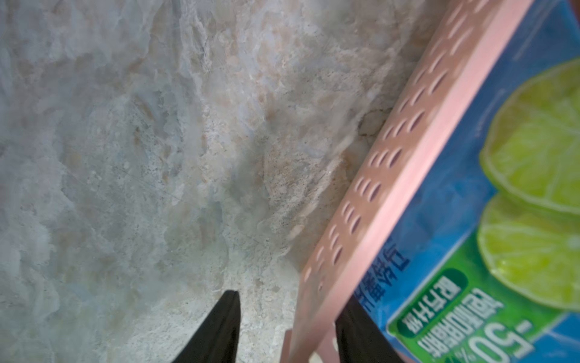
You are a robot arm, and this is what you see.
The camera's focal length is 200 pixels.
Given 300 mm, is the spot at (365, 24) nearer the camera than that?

Yes

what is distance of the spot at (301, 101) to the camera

Roughly 133 mm

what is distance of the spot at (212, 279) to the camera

Roughly 155 mm

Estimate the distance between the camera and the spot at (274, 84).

Roughly 133 mm

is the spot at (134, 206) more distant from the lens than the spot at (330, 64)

Yes

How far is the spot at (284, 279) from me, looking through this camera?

Roughly 149 mm

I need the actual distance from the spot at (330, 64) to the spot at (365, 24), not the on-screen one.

Roughly 29 mm

